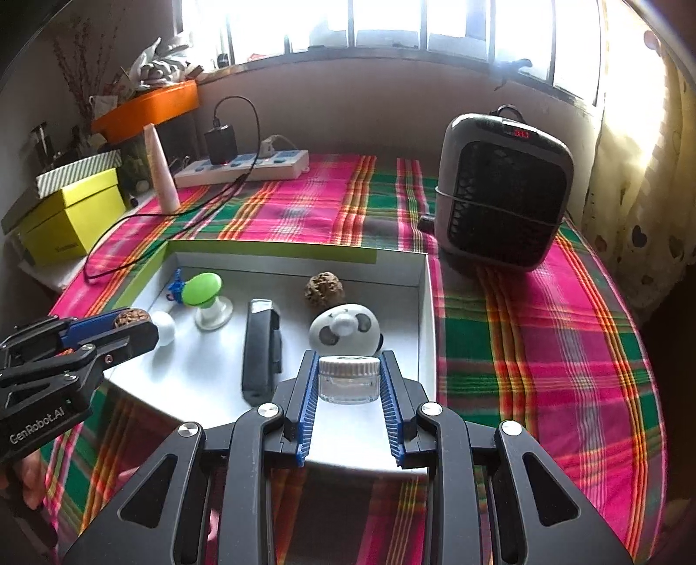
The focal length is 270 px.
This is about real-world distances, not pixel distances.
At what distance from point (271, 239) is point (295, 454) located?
9.02 inches

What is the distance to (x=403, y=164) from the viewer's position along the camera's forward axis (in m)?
0.414

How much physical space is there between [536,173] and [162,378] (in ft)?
1.047

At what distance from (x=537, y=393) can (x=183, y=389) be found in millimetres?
245

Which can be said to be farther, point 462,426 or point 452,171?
point 452,171

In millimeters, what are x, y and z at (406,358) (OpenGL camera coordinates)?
(40, -44, -167)

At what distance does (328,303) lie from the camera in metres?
0.175

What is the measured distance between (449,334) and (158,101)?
61.2cm

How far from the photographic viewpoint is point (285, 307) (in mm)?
201

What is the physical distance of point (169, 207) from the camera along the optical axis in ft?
1.080

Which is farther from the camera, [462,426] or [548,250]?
[548,250]

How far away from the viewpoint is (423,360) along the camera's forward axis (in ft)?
0.504

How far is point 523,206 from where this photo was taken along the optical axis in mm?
170

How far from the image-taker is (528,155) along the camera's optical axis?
145 mm

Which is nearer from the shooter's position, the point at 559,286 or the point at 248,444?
the point at 248,444

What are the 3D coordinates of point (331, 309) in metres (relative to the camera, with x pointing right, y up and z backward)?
(-0.009, -0.011, -0.174)

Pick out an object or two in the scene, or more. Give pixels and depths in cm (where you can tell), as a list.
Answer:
- plaid cloth (544, 347): 16.6 cm
- black case (261, 347): 14.7 cm
- green-capped mushroom toy (205, 294): 17.2 cm
- small clear jar (348, 379)

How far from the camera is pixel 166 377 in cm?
15.7
